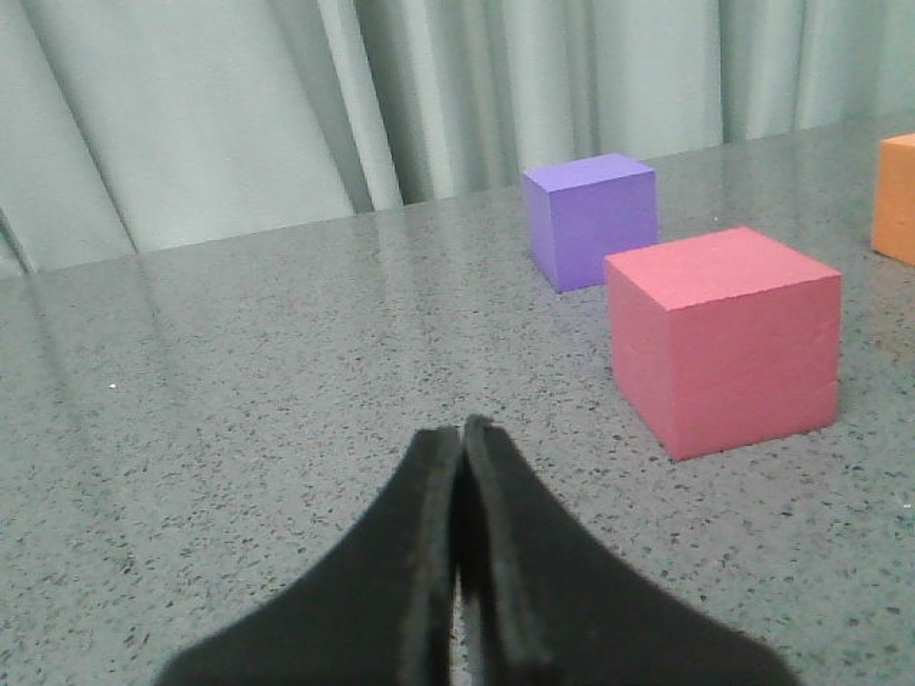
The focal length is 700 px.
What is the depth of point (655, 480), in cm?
23.7
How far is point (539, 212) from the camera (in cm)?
40.7
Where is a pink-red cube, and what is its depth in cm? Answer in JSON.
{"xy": [725, 315], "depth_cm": 22.6}
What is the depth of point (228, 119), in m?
0.595
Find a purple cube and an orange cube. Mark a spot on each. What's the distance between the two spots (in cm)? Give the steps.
Purple cube: pixel (592, 207), depth ≈ 38.1 cm
Orange cube: pixel (894, 206), depth ≈ 35.9 cm
Offset across the image ≈ 14.9 cm
Depth offset = 38.1 - 35.9 = 2.2 cm
Distance = √(offset across the image² + depth offset²) = √(14.9² + 2.2²) = 15.1 cm
